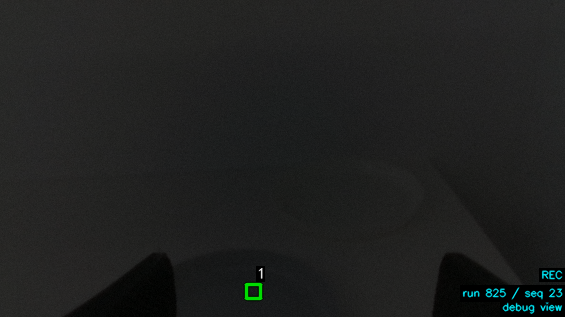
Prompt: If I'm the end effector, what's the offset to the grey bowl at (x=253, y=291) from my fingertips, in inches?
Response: Left by 1.4 inches, down by 7.0 inches, forward by 9.5 inches

